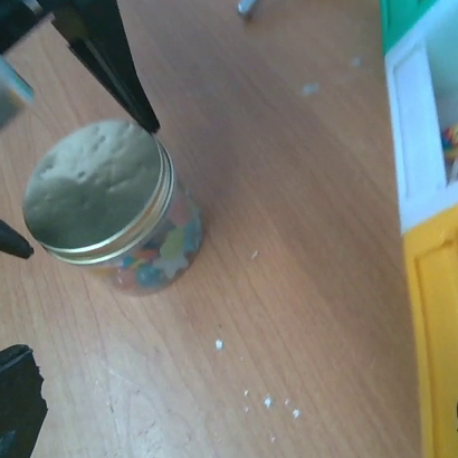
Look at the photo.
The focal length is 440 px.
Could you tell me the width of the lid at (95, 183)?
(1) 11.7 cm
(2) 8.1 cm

2

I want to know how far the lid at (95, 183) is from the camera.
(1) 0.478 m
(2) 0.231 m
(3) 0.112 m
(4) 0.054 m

2

